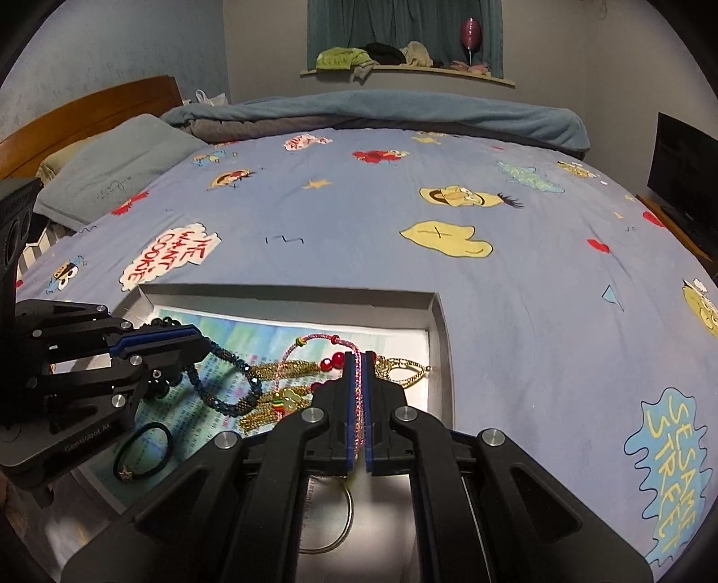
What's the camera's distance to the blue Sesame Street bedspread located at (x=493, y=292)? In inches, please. 8.5
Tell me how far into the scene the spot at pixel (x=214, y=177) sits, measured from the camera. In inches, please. 22.4
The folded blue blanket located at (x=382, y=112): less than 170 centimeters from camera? yes
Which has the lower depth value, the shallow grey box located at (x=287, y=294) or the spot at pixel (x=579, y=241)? shallow grey box located at (x=287, y=294)
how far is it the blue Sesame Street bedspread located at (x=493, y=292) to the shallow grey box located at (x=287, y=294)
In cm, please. 16.8
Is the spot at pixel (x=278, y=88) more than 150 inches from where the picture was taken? no
